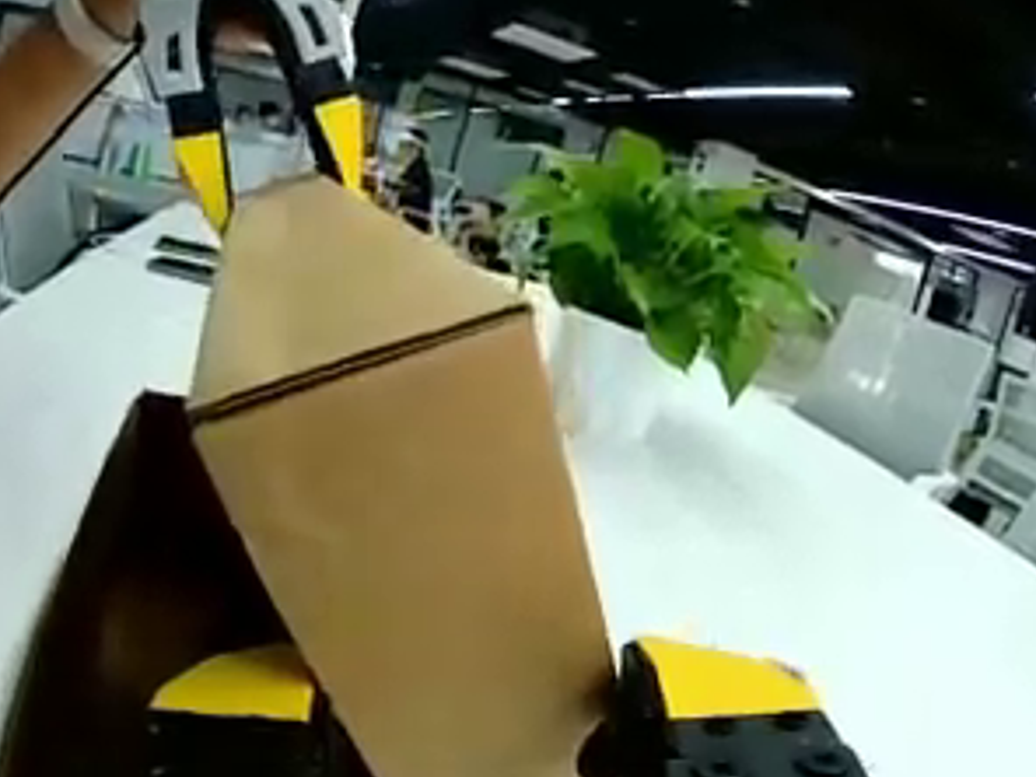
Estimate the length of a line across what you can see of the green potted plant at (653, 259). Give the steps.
Actual size ≈ 24.2 cm
Opposite edges: (610, 144), (693, 363)
Apparent size = sqrt((693 - 610)^2 + (363 - 144)^2) = 234 px
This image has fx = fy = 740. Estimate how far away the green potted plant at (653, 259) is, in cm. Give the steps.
Depth = focal length * actual size / apparent size = 740 * 24.2 / 234 = 76.5 cm
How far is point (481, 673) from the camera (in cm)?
9.5
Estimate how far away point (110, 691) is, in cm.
25.9
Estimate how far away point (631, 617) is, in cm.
44.1
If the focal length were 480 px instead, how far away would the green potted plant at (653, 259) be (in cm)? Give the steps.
Depth = focal length * actual size / apparent size = 480 * 24.2 / 234 = 49.6 cm
